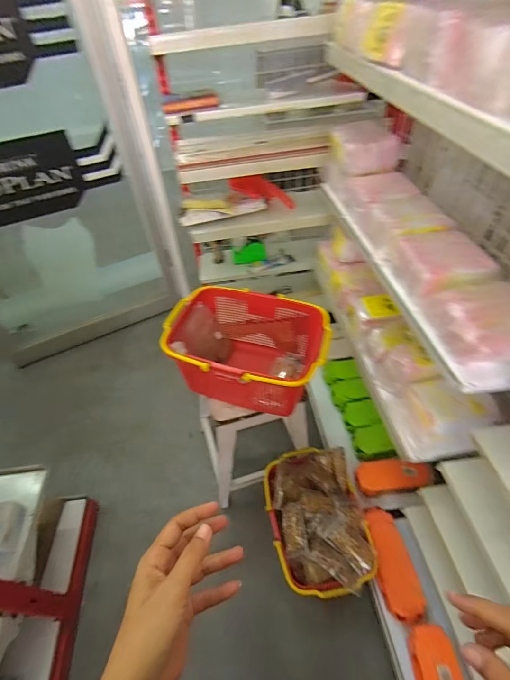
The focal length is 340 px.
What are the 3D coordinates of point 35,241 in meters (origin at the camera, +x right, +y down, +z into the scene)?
(-1.085, -0.482, 1.652)

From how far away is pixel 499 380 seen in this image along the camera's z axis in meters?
0.661

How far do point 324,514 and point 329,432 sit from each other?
44.4cm

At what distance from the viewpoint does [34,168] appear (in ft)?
4.736

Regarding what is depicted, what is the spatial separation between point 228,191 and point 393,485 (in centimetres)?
140.5

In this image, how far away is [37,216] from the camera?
1.574 m

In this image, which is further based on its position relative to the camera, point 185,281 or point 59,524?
point 185,281

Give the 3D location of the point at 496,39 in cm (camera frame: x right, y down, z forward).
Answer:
(33.0, -41.1, 48.5)

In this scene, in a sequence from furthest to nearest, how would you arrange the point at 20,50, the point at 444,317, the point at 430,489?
the point at 20,50
the point at 430,489
the point at 444,317

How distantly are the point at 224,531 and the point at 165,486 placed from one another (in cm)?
39.7

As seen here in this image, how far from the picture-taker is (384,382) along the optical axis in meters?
1.042

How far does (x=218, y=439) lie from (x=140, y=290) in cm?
159.2

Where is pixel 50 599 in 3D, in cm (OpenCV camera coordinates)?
(-67.2, 85.0, 107.3)

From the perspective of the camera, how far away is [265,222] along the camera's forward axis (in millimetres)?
1639

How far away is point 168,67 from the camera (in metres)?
1.293

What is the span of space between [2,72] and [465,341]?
69.60 inches

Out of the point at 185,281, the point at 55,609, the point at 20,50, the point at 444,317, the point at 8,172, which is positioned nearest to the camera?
the point at 444,317

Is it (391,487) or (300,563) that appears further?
(391,487)

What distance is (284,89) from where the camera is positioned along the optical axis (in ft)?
4.472

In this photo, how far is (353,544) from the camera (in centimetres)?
106.8

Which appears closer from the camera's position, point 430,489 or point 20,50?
point 430,489

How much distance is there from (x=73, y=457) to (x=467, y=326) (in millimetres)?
1736

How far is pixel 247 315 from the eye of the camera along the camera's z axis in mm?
1138
